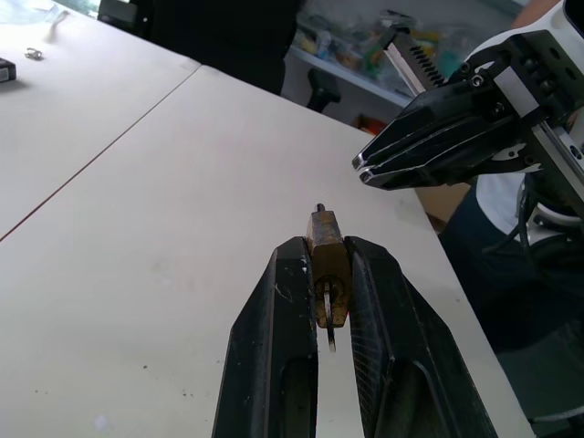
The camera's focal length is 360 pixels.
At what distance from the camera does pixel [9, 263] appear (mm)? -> Approximately 209 mm
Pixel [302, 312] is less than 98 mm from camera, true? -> Yep
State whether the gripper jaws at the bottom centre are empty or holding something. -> They are holding a small brass-coloured object.
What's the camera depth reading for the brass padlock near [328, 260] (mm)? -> Approximately 89 mm
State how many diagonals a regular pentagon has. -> A regular pentagon has five diagonals.
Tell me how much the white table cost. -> can't tell from the photo
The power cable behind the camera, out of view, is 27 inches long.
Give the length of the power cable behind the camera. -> 27 inches
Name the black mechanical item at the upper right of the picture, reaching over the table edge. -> another robot gripper
